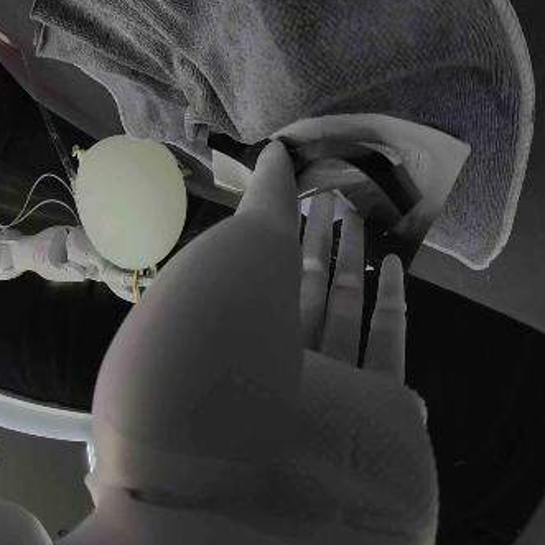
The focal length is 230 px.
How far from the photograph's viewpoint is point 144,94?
0.144 meters

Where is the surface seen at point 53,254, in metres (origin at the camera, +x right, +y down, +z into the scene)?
(-0.474, -0.012, 0.338)

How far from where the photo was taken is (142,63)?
0.094 m

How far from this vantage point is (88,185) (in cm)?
21.1

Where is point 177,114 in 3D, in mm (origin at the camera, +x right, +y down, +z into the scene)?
(-78, -106, 156)

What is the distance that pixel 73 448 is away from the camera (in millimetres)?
863

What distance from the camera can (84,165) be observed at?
0.678 feet

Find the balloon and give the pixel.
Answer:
[132,198]

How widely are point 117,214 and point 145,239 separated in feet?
0.151

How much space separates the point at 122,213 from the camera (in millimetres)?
236

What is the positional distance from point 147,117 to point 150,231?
13.1cm

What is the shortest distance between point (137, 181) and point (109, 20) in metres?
0.191

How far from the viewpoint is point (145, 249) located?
0.269m

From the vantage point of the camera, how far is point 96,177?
0.212 meters
